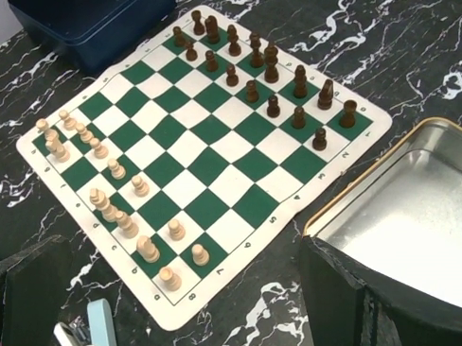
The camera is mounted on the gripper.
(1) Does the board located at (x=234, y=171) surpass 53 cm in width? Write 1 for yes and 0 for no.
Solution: 0
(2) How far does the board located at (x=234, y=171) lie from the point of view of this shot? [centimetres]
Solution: 45.4 cm
